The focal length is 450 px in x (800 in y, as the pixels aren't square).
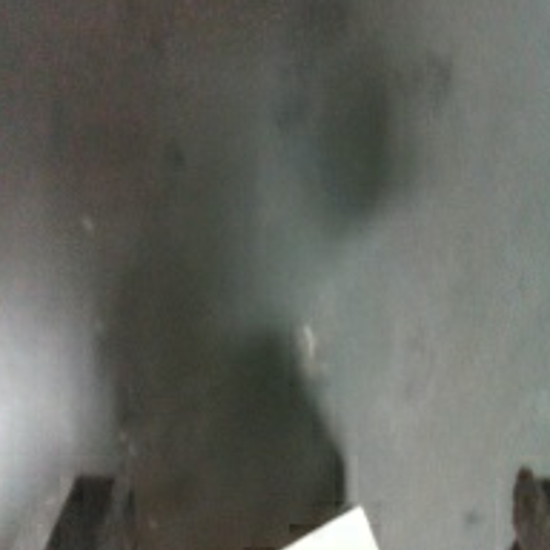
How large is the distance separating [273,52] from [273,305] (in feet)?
0.10

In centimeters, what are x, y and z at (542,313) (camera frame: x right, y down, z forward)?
(7.7, 0.6, 12.7)

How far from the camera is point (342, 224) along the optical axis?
0.10 m

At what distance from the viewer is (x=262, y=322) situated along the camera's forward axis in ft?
0.33

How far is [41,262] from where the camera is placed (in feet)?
0.28

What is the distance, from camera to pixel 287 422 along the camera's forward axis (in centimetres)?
11.0

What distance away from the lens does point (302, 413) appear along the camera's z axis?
11.1 centimetres

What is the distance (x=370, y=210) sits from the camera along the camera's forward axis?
4.05 inches

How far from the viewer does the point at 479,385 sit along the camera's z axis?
127mm

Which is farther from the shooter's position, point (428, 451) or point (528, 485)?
point (428, 451)

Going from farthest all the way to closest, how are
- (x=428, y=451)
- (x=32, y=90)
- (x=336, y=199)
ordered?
(x=428, y=451), (x=336, y=199), (x=32, y=90)

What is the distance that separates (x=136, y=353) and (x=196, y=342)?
0.040 ft

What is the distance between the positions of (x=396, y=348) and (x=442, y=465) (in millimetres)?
31

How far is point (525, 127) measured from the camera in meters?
0.11

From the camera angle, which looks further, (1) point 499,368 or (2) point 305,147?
(1) point 499,368

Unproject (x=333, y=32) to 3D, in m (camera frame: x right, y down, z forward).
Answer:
(0.012, -0.028, 0.091)

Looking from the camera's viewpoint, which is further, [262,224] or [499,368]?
[499,368]

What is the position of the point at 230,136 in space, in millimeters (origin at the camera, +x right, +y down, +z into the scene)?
(-9, -15, 90)

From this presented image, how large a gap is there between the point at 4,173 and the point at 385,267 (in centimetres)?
7.9

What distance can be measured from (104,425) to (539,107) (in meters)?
0.11

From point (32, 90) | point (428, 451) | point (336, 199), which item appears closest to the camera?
point (32, 90)

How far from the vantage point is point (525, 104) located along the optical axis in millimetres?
108
